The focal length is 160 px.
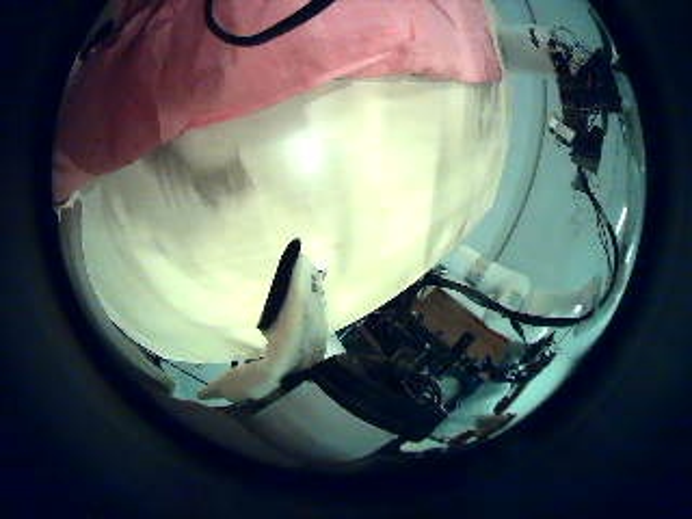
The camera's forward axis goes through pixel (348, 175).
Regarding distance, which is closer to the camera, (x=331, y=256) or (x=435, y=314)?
(x=331, y=256)

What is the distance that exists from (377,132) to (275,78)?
0.092 metres

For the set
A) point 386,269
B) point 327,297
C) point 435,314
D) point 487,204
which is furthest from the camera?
point 435,314

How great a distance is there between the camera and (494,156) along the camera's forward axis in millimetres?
371

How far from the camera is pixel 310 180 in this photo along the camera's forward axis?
0.393 ft

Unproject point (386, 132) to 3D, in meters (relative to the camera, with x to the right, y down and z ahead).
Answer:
(0.034, -0.038, 0.142)

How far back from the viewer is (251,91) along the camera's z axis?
69 mm

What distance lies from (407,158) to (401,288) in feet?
0.949

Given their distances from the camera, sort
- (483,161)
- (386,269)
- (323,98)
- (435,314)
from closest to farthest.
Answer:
(323,98) < (386,269) < (483,161) < (435,314)

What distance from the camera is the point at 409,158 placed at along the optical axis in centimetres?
17.0

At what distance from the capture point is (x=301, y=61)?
73 millimetres

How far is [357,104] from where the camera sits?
120 millimetres

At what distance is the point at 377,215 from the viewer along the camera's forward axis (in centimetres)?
17.0

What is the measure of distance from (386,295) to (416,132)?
292 mm

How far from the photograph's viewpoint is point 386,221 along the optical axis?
0.182m

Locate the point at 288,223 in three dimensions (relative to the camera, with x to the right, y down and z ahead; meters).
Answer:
(-0.047, 0.038, 0.121)

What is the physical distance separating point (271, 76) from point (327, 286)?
208 mm

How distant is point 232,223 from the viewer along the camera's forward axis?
0.320 feet

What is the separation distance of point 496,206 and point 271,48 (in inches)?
53.16

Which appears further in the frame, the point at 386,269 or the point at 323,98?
the point at 386,269

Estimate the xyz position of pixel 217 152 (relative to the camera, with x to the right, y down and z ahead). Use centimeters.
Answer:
(-7.9, -1.4, 8.1)

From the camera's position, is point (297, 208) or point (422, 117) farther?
point (422, 117)

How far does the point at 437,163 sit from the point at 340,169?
0.146 meters
